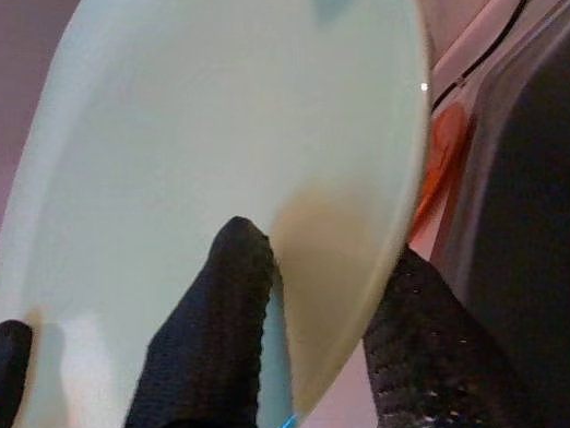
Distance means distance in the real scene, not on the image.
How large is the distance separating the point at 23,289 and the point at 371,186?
7.92 inches

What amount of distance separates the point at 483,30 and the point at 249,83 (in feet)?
1.304

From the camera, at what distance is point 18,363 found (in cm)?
18.9

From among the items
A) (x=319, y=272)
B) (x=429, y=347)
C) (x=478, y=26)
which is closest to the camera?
(x=429, y=347)

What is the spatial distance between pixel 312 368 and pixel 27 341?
0.552 ft

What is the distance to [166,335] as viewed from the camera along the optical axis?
0.218 feet

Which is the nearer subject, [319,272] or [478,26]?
[319,272]

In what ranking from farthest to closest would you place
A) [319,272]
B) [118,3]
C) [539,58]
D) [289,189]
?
1. [539,58]
2. [118,3]
3. [289,189]
4. [319,272]

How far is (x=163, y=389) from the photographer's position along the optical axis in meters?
0.059

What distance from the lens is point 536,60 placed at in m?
0.337

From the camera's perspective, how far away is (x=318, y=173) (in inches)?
4.06

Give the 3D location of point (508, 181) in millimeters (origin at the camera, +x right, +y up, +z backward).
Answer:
(158, 23, -306)

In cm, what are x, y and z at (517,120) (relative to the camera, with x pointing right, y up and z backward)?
(17.8, 7.2, -33.2)

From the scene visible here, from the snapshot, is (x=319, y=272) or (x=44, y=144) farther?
(x=44, y=144)

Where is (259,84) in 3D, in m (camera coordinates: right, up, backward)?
(-0.008, 0.038, -0.128)

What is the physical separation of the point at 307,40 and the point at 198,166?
2.01 inches

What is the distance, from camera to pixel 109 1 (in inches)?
7.69

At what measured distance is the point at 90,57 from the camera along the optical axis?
21.0cm

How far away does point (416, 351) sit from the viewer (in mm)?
68

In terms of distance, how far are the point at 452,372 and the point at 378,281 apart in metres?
0.020

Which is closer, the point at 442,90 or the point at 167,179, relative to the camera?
the point at 167,179

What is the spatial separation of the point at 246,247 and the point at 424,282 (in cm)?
3.2

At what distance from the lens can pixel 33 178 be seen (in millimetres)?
233
